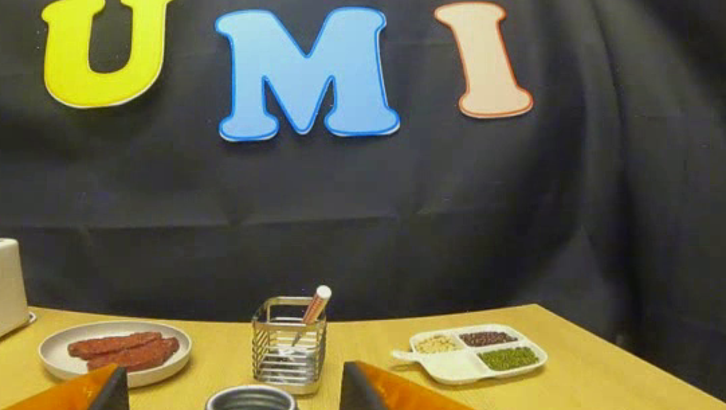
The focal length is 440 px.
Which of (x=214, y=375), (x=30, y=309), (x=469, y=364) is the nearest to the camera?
(x=214, y=375)

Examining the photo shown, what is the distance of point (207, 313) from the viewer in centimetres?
74.6

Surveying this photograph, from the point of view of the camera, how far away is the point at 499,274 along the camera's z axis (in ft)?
2.75

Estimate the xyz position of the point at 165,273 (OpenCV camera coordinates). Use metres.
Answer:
(-0.353, 0.147, 0.735)

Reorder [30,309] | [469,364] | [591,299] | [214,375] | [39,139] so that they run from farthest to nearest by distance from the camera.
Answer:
[591,299], [39,139], [30,309], [469,364], [214,375]

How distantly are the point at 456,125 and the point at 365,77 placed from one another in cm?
20.2

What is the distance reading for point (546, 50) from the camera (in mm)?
861

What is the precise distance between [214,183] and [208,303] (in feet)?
0.83

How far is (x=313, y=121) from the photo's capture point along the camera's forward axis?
78.4 centimetres

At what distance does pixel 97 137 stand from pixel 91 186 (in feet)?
0.36

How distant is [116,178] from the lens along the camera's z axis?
2.368ft

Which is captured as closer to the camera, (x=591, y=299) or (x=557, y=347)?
(x=557, y=347)

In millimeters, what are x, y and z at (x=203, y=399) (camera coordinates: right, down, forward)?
(-144, 224, 376)

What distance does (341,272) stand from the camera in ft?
2.59

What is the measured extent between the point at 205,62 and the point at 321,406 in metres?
0.69

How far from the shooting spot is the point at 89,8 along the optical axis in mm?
710

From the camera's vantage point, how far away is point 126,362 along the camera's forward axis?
1.381 ft

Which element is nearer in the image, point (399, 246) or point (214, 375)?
point (214, 375)

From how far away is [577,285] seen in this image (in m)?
0.83

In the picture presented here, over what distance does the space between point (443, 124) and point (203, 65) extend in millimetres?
473

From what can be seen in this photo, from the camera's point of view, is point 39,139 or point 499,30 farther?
point 499,30

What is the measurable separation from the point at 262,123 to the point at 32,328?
22.23 inches

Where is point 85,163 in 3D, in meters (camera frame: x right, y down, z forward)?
(-0.521, -0.093, 0.711)
